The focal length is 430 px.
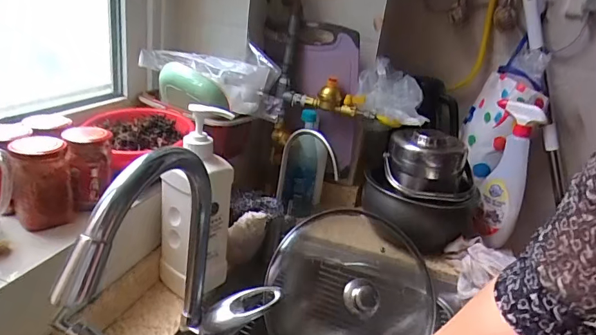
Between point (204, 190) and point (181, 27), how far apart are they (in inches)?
25.87

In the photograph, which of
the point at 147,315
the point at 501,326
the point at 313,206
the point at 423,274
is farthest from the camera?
the point at 313,206

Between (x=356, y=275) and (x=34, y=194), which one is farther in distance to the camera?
(x=356, y=275)

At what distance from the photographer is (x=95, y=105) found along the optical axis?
0.71 m

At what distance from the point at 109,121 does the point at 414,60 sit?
823mm

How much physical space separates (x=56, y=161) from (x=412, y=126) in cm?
62.3

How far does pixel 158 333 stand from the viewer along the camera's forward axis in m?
0.59

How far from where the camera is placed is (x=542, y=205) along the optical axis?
3.406 feet

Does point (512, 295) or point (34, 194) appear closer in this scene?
point (512, 295)

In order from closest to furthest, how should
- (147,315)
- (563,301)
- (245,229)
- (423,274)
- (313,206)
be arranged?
(563,301) < (147,315) < (245,229) < (423,274) < (313,206)

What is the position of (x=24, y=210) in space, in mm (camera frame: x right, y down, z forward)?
(-327, 52, 522)

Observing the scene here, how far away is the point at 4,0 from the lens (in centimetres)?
101.8

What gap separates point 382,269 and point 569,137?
1.856 feet

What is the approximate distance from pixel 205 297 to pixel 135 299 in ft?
0.36

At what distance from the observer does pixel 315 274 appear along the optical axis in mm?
861

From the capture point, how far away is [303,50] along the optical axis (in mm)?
923

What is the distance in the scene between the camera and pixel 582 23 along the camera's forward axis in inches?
38.37

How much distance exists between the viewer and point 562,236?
8.79 inches

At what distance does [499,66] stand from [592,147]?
0.29m

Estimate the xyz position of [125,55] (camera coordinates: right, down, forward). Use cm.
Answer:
(-32.3, -21.0, 81.8)

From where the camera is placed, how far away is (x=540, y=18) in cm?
99.5

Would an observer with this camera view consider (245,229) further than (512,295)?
Yes

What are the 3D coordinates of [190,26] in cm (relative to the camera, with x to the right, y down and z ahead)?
(-23.2, -30.4, 94.5)
